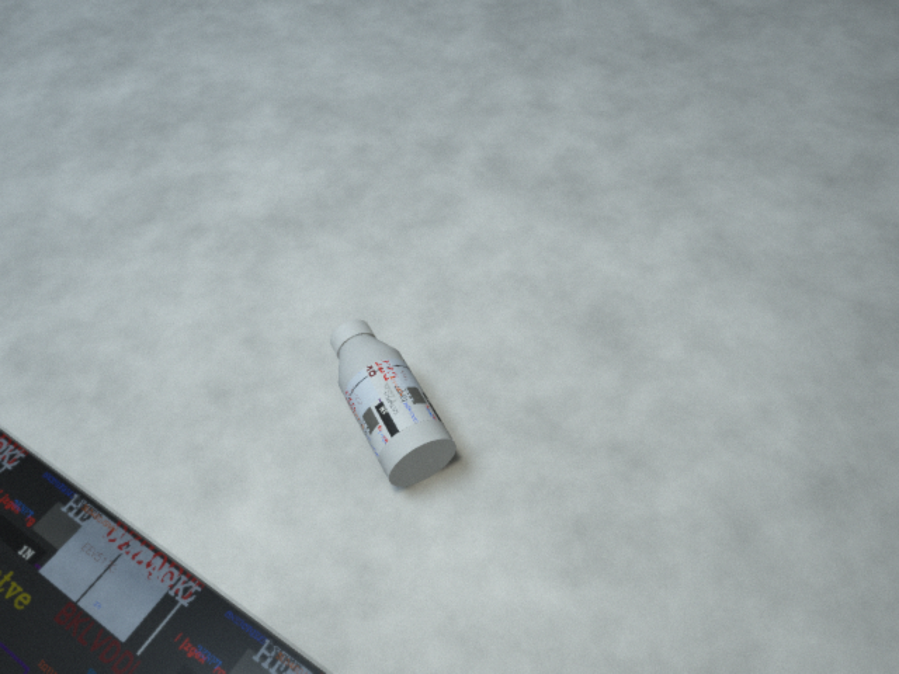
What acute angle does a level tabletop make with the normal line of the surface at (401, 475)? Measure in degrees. ~0 deg
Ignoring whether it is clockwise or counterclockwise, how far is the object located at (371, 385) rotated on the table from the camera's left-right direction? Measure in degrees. ~62 deg
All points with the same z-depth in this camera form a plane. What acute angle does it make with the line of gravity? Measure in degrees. ~54 deg
